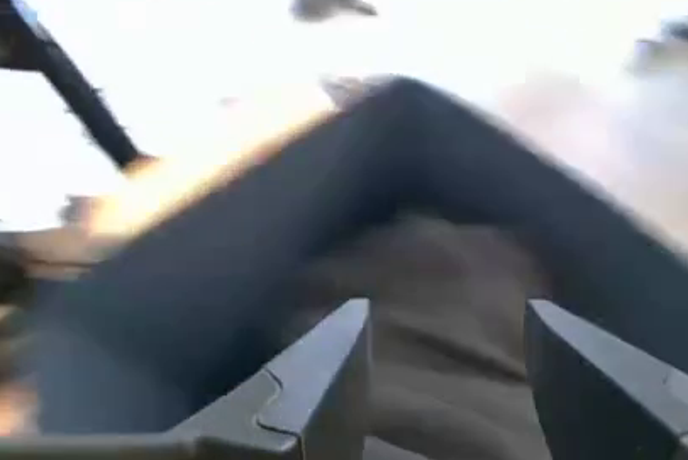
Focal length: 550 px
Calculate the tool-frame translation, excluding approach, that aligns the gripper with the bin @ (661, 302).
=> Right by 11.8cm, down by 7.2cm
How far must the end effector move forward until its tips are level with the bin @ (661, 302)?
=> 14.1cm
